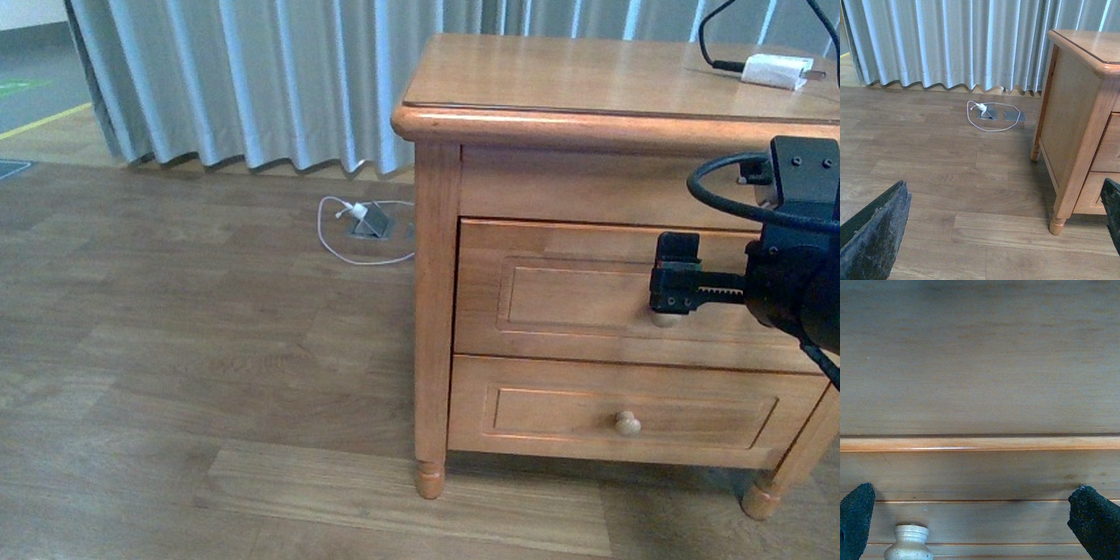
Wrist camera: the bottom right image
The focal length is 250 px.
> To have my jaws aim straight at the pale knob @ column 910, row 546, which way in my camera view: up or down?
down
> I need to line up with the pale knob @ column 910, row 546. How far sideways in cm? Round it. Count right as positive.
-3
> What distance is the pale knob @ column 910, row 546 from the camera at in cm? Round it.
13
